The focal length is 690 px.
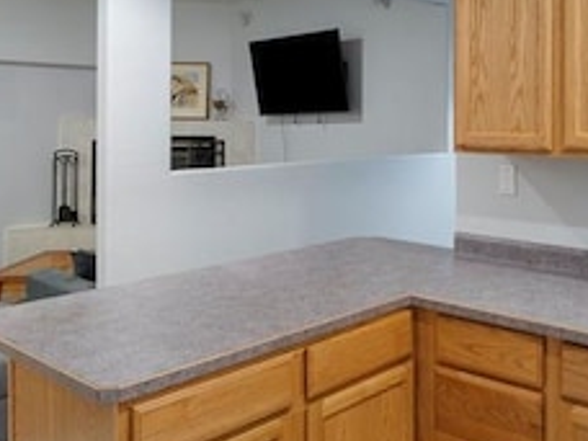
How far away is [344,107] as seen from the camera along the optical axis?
5917mm

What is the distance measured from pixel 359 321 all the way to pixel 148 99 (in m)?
2.21

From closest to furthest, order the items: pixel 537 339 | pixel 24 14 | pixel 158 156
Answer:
pixel 537 339
pixel 158 156
pixel 24 14

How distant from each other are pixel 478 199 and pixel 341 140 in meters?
3.56

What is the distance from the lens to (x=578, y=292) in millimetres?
2104

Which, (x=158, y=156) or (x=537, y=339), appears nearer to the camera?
(x=537, y=339)

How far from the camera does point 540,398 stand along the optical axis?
1.90 meters

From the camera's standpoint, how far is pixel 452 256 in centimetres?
269

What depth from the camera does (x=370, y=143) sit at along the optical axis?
5.89 metres

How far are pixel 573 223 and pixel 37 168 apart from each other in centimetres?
553

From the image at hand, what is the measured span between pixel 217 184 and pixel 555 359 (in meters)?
2.65

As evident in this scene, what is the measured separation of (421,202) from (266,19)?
2.53 metres

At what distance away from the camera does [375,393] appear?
2.16 meters

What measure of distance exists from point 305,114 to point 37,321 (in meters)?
4.51

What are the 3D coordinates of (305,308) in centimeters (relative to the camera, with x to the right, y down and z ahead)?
(6, 24, 212)

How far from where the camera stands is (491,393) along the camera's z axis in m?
2.02

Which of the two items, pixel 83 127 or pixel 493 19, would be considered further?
pixel 83 127

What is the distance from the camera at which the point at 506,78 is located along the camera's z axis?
2156 mm

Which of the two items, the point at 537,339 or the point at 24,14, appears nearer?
the point at 537,339

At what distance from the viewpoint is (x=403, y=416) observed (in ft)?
7.37

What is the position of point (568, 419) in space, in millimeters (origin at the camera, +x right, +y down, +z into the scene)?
(753, 540, 1836)

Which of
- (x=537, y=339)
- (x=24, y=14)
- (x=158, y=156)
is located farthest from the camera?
(x=24, y=14)

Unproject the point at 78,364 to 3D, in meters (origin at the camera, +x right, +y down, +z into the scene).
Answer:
(-0.44, 0.30, 1.78)
